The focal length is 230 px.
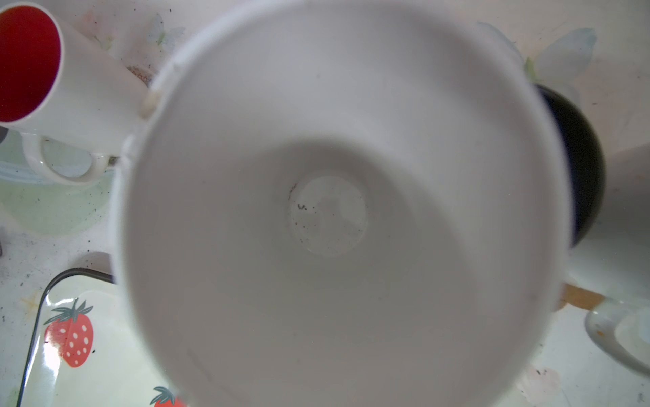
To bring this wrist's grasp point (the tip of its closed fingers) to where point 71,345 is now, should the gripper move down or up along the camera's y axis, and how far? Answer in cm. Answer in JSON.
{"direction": "down", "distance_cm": 7.6}

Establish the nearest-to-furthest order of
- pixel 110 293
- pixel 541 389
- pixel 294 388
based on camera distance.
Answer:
1. pixel 294 388
2. pixel 541 389
3. pixel 110 293

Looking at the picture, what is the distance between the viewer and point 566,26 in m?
0.207

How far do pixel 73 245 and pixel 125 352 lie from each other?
123mm

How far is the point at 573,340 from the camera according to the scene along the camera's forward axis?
19.3cm

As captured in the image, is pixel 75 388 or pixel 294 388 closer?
pixel 294 388

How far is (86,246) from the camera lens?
0.246 meters

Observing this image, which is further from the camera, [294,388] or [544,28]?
[544,28]

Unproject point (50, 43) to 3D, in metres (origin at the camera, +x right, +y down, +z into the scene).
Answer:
(-0.213, -0.129, 0.182)

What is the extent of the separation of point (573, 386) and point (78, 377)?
0.470 meters

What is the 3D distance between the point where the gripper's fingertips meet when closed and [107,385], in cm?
28.0

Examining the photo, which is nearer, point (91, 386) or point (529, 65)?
point (529, 65)

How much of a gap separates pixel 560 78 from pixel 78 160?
0.489 meters

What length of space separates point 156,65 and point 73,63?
10.1 cm

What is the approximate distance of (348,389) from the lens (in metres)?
0.063

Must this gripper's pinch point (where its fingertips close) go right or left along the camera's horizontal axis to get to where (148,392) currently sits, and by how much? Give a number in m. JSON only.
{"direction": "left", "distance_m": 0.170}

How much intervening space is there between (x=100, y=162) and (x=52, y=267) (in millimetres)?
134

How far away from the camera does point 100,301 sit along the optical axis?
9.31 inches

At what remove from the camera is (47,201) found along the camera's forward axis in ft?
0.833

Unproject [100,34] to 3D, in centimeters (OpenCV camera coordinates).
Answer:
(-24.6, -19.2, 25.8)

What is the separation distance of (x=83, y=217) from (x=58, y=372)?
0.153 metres

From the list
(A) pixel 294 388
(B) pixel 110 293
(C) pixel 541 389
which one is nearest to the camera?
(A) pixel 294 388

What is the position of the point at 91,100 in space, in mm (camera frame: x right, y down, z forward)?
(-175, -84, 176)

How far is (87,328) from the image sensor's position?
23.7cm

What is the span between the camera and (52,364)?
0.781 ft

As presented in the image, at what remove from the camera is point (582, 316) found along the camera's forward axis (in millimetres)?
193

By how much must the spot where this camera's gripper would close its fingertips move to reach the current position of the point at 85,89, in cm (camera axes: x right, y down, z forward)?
(-17.3, -13.9, 7.6)
